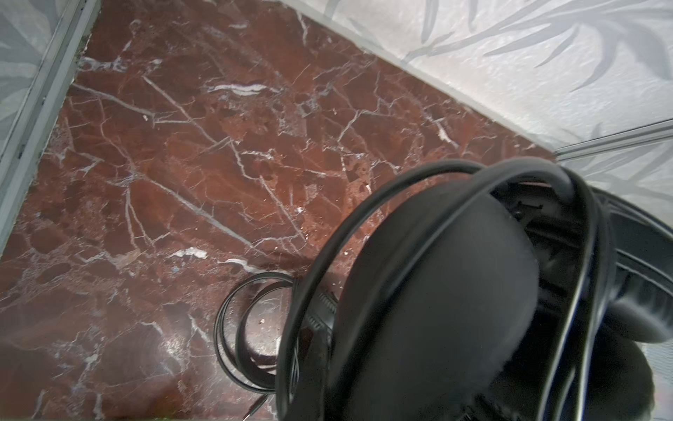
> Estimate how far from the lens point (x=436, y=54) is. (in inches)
21.3 in
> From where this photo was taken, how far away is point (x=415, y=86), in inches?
22.1 in
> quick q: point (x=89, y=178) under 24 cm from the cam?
No
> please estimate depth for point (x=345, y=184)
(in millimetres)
486 mm
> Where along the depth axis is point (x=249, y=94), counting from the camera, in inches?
17.0 in
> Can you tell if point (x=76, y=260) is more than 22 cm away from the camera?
Yes
